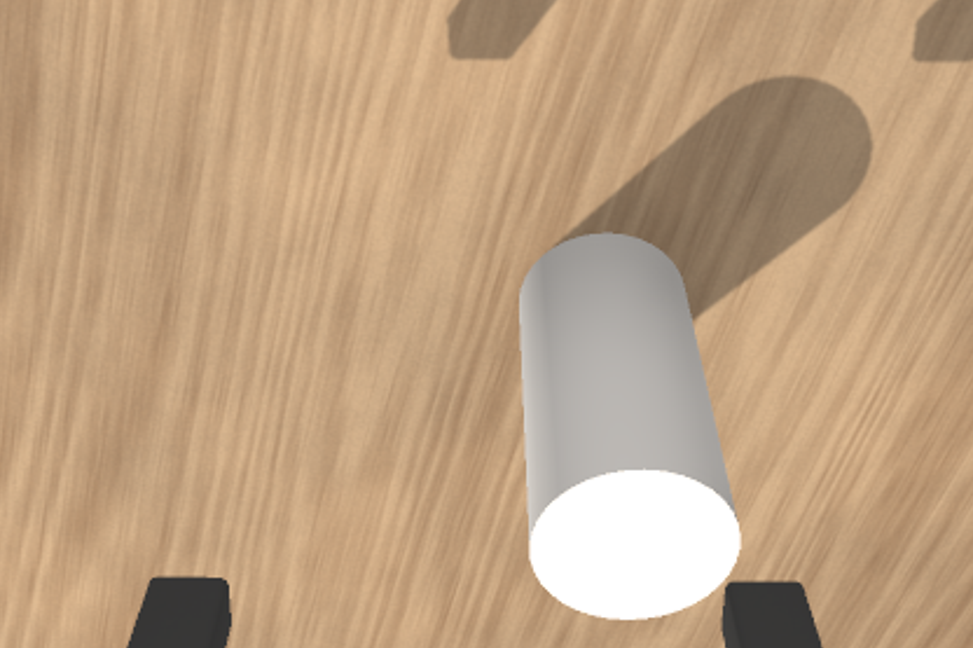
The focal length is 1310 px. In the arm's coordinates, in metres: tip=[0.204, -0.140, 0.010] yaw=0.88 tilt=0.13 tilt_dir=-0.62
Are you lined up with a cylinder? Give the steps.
Cylinder: pixel (620, 433)
Spot straight below the gripper: (477, 251)
Offset right in the picture: about 0.020 m
Offset up in the picture: about 0.005 m, ignoring height (the point only appears below the landing spot because of the viewpoint)
Picture right, in the arm's axes = (cos(yaw), sin(yaw)) = (cos(0.88), sin(0.88)) = (0.637, 0.771)
Picture up, in the arm's axes = (-sin(yaw), cos(yaw)) = (-0.771, 0.637)
Move = offset right * picture right + offset up * picture up = 0.020 * (0.637, 0.771) + 0.005 * (-0.771, 0.637) = (0.009, 0.019) m
New position = tip + move = (0.204, -0.140) + (0.009, 0.019) = (0.213, -0.121) m
Length of the move = sqrt(0.009^2 + 0.019^2) = 0.021 m
Lined up (within 0.02 m)? 0.021 >= 0.02, so no
